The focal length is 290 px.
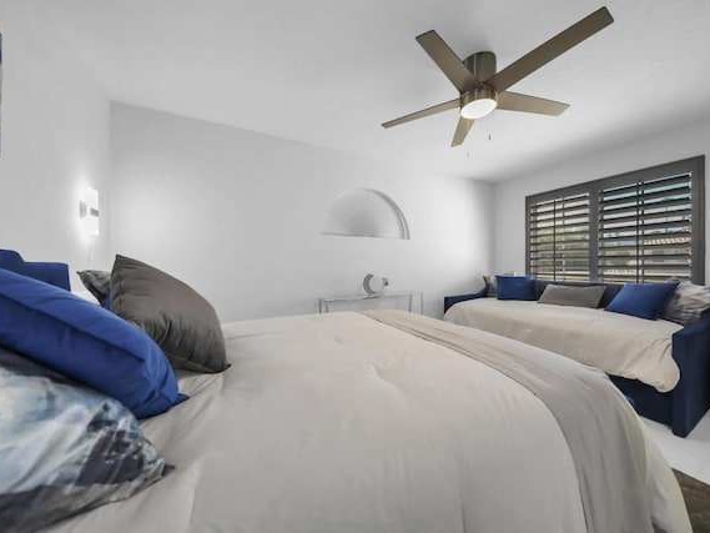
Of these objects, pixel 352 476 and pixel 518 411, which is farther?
pixel 518 411

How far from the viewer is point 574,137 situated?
3042 mm

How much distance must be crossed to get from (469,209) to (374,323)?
138 inches

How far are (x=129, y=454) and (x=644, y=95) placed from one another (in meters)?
3.62

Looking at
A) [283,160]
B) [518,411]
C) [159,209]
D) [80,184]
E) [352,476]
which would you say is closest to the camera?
[352,476]

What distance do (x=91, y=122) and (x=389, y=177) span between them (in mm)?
2931

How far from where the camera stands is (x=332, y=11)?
5.25 ft

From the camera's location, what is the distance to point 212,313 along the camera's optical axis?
1.16 m

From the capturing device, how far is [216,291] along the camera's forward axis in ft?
9.67

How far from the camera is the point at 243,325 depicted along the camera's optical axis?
5.75 feet

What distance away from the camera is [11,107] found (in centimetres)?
137

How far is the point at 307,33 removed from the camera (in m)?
1.76

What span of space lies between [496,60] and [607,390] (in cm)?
198

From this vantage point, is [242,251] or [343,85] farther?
[242,251]

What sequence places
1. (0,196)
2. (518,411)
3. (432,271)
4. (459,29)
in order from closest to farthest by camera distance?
(518,411)
(0,196)
(459,29)
(432,271)

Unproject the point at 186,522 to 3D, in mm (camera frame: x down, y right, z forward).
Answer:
(389, -256, 456)

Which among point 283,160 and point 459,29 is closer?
point 459,29

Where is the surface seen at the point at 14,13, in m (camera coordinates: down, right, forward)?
(-1.17, -1.57, 1.41)

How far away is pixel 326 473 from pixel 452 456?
27cm

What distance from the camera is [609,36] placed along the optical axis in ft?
5.54

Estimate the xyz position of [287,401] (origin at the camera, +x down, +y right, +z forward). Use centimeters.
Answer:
(36, -18, 78)

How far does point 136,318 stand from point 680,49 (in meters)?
3.18

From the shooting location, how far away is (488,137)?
121 inches
